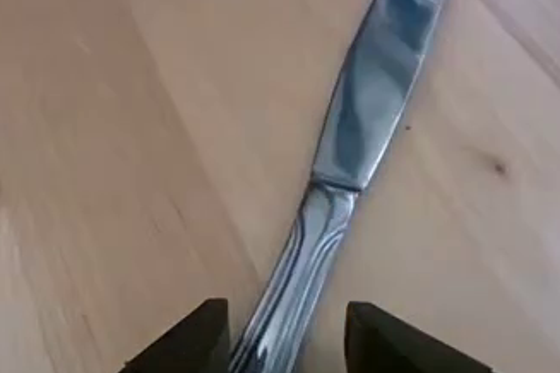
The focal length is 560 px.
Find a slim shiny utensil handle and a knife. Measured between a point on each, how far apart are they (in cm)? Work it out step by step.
Slim shiny utensil handle: at (269, 346), depth: about 10.7 cm
Knife: at (387, 53), depth: about 14.3 cm
Offset across the image: about 7.6 cm
Depth offset = 14.3 - 10.7 = 3.6 cm
Total distance = sqrt(offset across the image^2 + depth offset^2) = sqrt(7.6^2 + 3.6^2) = 8.4 cm
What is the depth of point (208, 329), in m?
0.09
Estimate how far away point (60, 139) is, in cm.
13.6
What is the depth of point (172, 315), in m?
0.12
